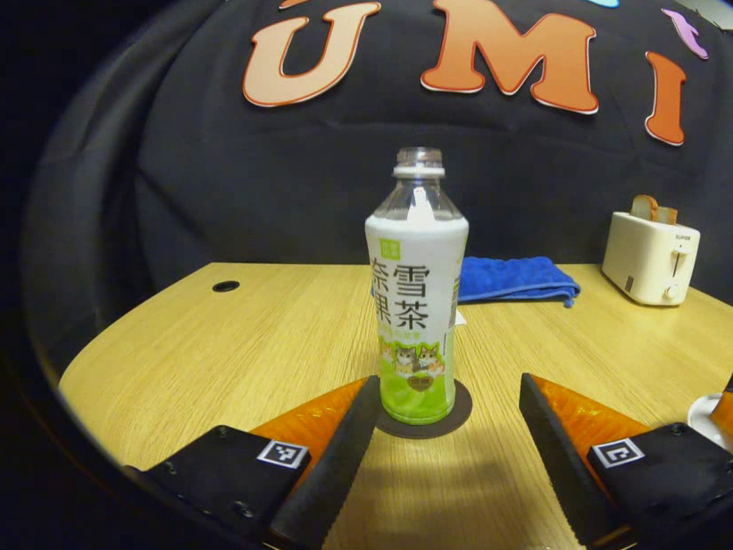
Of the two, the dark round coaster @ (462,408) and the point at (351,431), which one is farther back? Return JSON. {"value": "dark round coaster @ (462,408)"}
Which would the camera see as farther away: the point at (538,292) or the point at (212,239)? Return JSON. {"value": "point at (212,239)"}
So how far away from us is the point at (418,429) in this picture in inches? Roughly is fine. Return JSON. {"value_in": 8}
